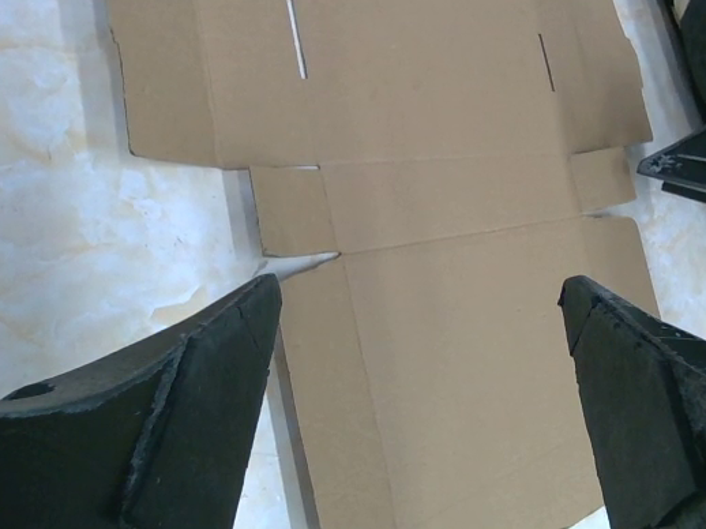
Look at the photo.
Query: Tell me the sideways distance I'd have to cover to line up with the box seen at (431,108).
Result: From here, 0.2 cm to the right.
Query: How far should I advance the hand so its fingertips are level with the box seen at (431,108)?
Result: About 25.6 cm, forward only.
